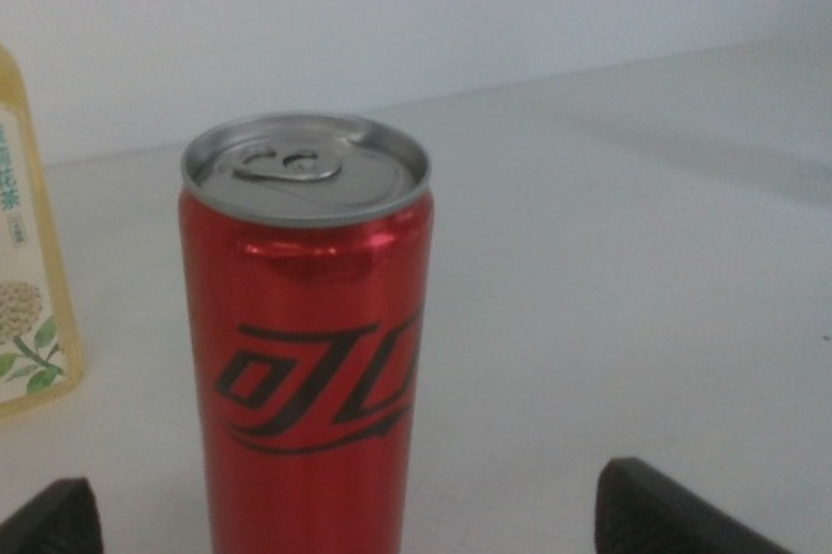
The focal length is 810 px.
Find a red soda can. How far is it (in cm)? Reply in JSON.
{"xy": [303, 201], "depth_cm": 16.5}
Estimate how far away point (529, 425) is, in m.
0.330
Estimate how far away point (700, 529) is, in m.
0.094
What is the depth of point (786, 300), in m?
0.407
